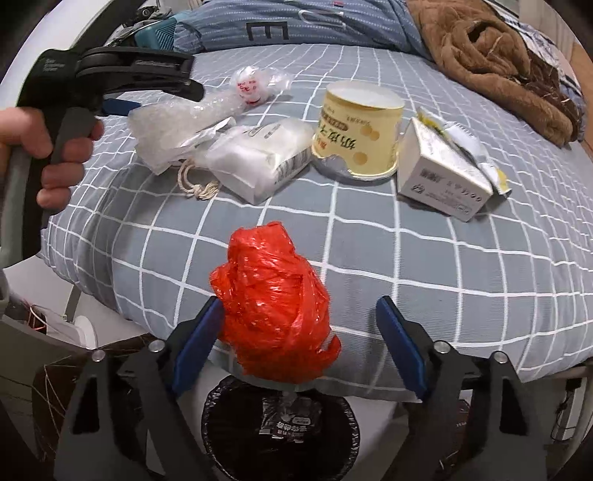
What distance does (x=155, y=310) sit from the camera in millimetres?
155

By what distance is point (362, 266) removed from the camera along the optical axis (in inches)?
5.56

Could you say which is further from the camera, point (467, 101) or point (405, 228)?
point (467, 101)

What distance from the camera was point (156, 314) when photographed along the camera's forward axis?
0.155 meters

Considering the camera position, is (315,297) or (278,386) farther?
(278,386)

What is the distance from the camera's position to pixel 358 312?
5.18 inches

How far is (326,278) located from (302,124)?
12.6 centimetres

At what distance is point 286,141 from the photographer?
16.4cm

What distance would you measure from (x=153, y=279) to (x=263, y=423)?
1.809ft

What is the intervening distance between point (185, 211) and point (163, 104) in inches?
5.18

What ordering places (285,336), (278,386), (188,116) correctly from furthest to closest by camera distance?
(188,116) → (278,386) → (285,336)

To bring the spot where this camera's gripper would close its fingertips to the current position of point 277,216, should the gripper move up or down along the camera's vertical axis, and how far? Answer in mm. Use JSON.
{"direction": "up", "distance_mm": 54}

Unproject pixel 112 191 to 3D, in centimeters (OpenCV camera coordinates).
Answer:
(-23.0, -6.0, 20.0)

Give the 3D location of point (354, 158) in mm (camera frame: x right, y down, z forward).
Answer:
(41, -65, 169)

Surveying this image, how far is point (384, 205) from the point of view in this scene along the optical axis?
0.165 m

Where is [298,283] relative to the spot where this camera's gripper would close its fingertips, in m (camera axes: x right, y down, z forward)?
(-0.003, -0.016, -0.022)

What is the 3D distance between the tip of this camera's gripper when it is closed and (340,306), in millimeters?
23

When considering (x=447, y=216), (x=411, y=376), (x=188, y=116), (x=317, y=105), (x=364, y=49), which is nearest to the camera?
(x=411, y=376)

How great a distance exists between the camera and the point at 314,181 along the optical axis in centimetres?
18.4

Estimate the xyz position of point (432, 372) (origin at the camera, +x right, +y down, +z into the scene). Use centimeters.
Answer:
(4.6, 4.6, 6.1)

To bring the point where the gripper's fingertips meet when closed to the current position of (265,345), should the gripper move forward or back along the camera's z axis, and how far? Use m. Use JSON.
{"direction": "back", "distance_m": 0.031}

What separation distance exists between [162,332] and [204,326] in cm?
11.6

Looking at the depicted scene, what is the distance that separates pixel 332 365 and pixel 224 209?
136 millimetres

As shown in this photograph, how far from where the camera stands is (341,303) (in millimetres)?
134

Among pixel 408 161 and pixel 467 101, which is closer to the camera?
pixel 408 161

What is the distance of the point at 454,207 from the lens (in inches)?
5.88
